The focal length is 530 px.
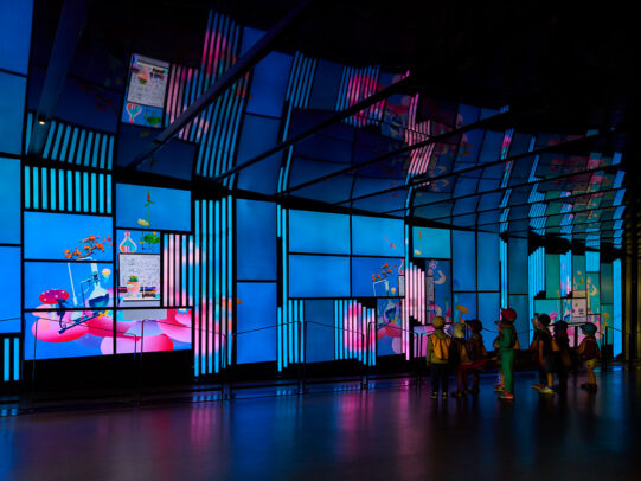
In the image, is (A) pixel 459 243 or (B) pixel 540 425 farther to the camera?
(A) pixel 459 243

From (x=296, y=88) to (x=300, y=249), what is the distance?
378cm

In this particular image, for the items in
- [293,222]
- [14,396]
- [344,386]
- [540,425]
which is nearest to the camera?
[540,425]

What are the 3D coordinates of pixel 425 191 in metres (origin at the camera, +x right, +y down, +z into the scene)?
(2.25, -1.05, 11.50)

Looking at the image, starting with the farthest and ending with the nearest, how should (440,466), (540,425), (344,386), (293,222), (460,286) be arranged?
(460,286) > (293,222) > (344,386) > (540,425) > (440,466)

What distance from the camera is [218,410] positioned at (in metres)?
7.58

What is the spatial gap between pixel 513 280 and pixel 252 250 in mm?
9303

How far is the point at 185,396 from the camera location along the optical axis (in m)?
8.68

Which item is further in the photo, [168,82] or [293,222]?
[293,222]

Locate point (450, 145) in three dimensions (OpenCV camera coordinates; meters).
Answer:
(2.05, -1.50, 8.47)

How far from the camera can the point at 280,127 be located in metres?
10.4

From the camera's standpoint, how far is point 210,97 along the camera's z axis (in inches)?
238

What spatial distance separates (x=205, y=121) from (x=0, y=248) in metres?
4.01

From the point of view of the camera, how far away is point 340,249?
12.8 m

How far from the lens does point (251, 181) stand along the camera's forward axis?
11.1 metres

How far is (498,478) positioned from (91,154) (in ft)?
26.8

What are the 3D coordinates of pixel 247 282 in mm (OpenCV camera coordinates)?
(-1545, 883, 11204)

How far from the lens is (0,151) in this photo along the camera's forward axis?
8587 mm

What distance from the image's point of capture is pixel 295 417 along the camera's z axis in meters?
7.12

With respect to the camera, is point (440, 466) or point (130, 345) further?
point (130, 345)

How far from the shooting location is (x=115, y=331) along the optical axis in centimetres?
953

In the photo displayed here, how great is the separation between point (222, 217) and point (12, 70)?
4.54 m

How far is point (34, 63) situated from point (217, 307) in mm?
5380
